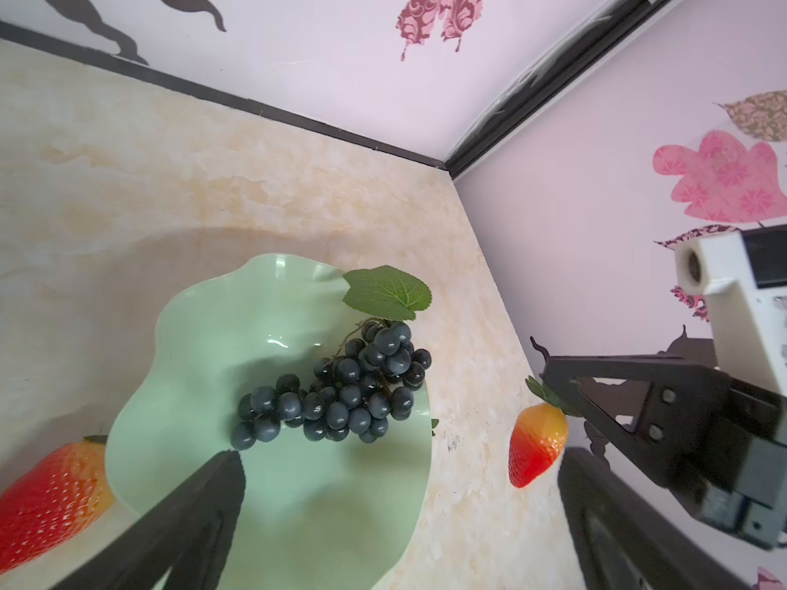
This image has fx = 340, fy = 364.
**Question:** Is the strawberry at x=57, y=499 less or more of a hazard to an arm working on the left side of the view than to one on the right? Format: JSON
**Answer:** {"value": "more"}

**Question:** Nudging the strawberry at x=57, y=499 sideways with fingers on its right side in the camera's view: toward the gripper or away from the gripper? Format: JSON
**Answer:** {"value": "away from the gripper"}

